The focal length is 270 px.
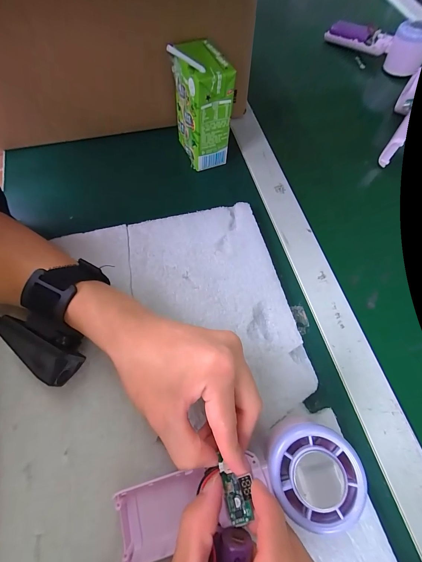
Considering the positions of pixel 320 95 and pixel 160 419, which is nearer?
pixel 160 419

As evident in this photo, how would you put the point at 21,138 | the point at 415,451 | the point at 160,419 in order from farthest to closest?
1. the point at 21,138
2. the point at 415,451
3. the point at 160,419

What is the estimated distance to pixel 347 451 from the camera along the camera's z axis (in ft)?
0.54

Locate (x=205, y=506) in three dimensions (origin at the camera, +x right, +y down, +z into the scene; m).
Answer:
(-0.003, 0.133, 0.156)

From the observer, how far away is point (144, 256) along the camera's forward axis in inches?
10.82

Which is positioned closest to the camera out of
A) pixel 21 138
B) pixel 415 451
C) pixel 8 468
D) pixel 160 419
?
pixel 160 419

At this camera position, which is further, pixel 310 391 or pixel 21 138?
pixel 21 138

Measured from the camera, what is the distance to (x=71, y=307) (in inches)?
7.51

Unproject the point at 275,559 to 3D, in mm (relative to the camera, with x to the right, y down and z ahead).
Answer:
(31, 132, 126)

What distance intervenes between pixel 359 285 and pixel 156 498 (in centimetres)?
59.9

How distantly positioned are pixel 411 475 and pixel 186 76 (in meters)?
0.41

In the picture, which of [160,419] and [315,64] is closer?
[160,419]

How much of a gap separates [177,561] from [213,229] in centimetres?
25.7

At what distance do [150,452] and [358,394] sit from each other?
18.7cm

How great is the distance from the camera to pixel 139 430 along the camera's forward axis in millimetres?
217

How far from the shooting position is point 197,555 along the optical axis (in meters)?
0.14

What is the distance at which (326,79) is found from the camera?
536mm

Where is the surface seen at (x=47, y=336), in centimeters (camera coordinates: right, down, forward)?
(-12.7, 4.3, 20.7)

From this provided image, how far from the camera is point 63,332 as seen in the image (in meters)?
0.21

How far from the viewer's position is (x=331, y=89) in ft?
1.78

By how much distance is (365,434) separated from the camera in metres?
0.23

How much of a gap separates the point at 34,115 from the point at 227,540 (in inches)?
17.09

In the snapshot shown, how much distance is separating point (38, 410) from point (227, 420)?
163 millimetres
